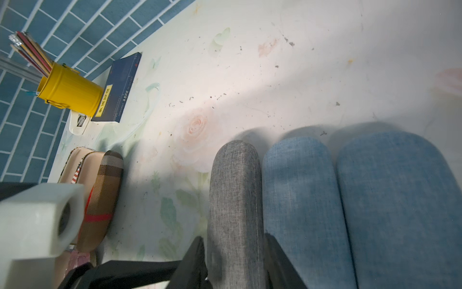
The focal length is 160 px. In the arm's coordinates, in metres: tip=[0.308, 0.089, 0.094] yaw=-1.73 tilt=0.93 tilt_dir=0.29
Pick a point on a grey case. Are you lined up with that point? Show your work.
Grey case: at (234, 200)
Spot straight below the gripper: (263, 231)
Offset right in the image ≈ -0.024 m
Offset up in the image ≈ 0.024 m
Image right, in the arm's axes = (cos(yaw), sin(yaw)) = (cos(-1.73), sin(-1.73)) = (-0.159, -0.987)
Image up, in the arm's axes = (-sin(yaw), cos(yaw)) = (0.987, -0.159)
Move = offset right × image right + offset up × image up = -0.024 × (-0.159, -0.987) + 0.024 × (0.987, -0.159) = (0.028, 0.020) m
Goal = tip + move = (0.308, 0.089) + (0.028, 0.020) = (0.336, 0.109) m
Distance to move = √(0.028² + 0.020²) = 0.034 m
Lined up (within 0.02 m)? 0.034 ≥ 0.02, so no
